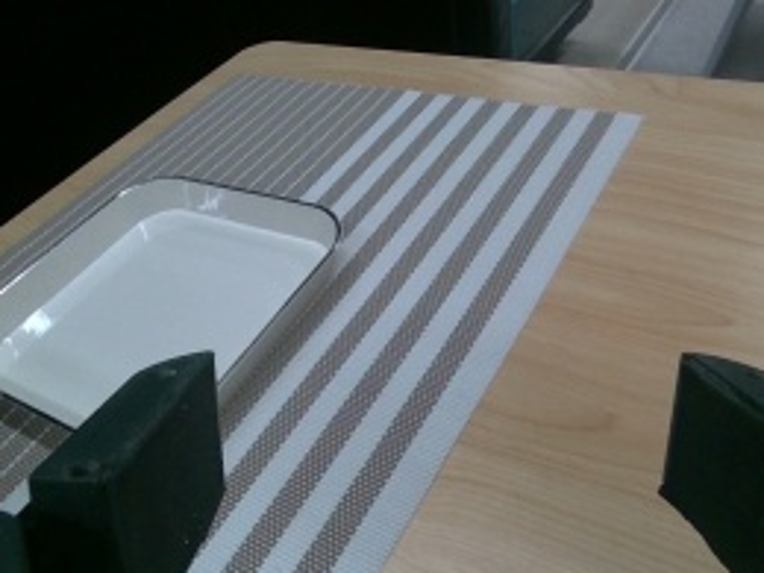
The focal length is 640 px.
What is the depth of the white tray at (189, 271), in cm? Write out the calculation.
Physical size ≈ 15.0 cm
Edge pixels: (38, 407), (287, 201)
Apparent size = √((287 - 38)² + (407 - 201)²) = 323 px
Distance = focal length · physical size / apparent size = 640 · 15.0 / 323 = 29.7 cm
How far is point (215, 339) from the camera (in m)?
0.288
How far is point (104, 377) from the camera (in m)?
0.285
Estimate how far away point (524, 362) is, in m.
0.249
